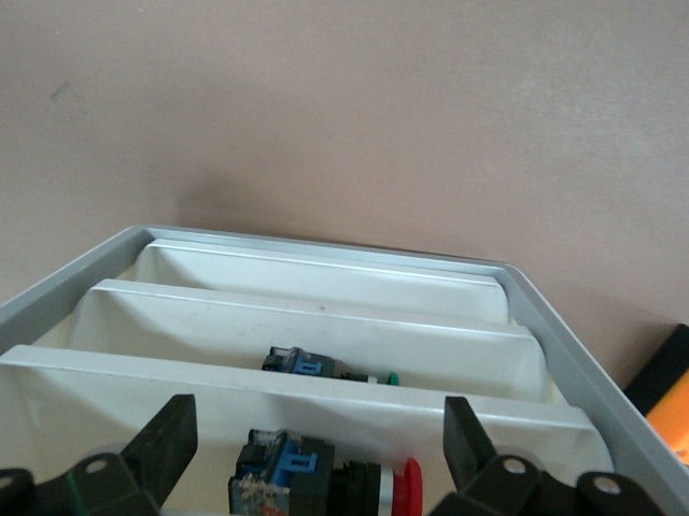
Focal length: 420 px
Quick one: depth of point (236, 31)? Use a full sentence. From where the picture was taken, point (236, 31) is about 10.5 inches away.
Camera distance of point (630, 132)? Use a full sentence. The camera sees point (630, 132) at a depth of 10.5 inches.
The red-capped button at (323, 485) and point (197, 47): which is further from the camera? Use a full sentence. Looking at the red-capped button at (323, 485) and point (197, 47), the one further back is point (197, 47).
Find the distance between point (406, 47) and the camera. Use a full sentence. Along the camera's viewing axis, point (406, 47) is 10.3 inches out.
